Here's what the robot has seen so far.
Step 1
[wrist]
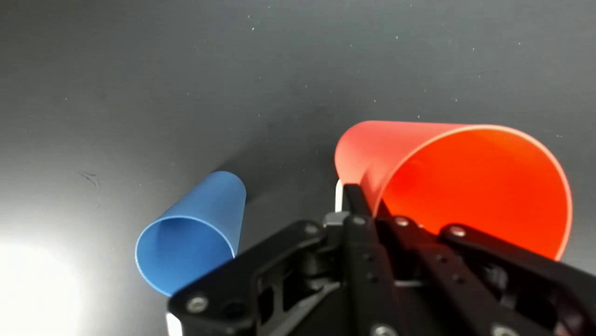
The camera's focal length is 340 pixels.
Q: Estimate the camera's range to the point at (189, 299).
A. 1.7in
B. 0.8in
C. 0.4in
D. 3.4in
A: D
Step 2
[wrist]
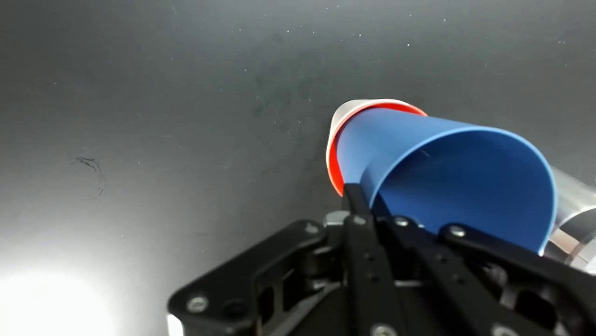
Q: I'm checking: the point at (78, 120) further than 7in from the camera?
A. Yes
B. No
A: A
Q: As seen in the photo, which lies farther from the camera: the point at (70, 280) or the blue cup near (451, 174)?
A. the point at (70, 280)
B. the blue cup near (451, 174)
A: A
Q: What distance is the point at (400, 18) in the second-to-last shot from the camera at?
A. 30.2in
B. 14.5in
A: B
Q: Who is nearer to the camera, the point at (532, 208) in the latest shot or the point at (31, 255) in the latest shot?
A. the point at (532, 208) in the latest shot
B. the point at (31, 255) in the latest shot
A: A
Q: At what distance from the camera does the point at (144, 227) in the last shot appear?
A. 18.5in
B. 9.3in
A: A
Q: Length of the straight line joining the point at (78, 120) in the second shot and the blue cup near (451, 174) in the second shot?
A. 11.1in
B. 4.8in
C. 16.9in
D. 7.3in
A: C
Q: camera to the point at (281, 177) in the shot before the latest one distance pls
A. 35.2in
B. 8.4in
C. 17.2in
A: C
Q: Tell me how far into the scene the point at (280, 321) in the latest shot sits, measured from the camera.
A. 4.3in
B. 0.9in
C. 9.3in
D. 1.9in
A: A
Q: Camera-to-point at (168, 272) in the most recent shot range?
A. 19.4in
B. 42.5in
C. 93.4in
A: A
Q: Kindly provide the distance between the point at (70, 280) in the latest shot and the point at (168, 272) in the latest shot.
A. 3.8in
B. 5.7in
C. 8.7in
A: B
